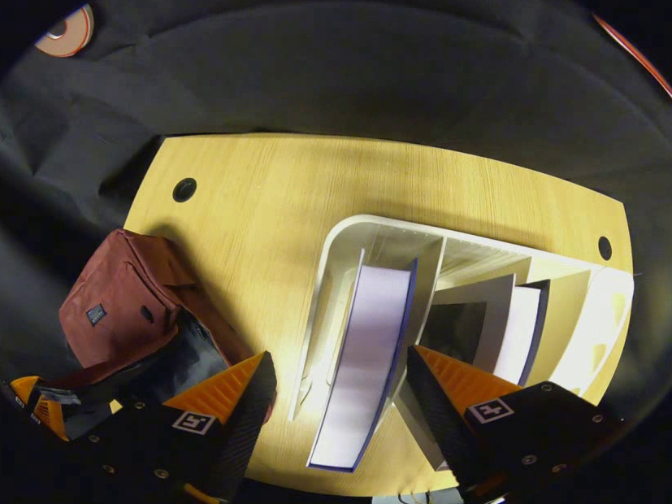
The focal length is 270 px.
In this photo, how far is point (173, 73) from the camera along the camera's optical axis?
19.6cm

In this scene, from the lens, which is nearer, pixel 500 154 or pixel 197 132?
pixel 500 154

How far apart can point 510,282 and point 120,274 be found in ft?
1.429

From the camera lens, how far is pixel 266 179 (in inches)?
16.52

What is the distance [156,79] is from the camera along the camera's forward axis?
20.0 cm

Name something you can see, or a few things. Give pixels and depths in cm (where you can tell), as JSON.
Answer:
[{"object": "pale wood-grain table", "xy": [294, 187], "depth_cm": 41.1}, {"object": "white bookshelf", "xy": [343, 252]}]

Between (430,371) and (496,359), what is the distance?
0.142 ft

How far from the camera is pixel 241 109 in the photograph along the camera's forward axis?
0.326 metres

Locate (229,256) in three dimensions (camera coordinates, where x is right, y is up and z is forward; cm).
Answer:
(-17.1, -0.9, 39.1)

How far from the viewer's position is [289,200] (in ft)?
1.333

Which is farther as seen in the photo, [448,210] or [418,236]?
[448,210]

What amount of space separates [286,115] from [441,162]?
0.279 m

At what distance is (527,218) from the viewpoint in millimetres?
370

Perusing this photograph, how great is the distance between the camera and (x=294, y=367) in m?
0.347

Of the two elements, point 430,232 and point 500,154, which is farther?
point 500,154

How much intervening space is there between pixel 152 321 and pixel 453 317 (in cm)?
36.2

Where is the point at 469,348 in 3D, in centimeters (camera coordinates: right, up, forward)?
(9.3, -7.7, 15.2)

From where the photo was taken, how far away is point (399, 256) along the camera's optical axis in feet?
0.800
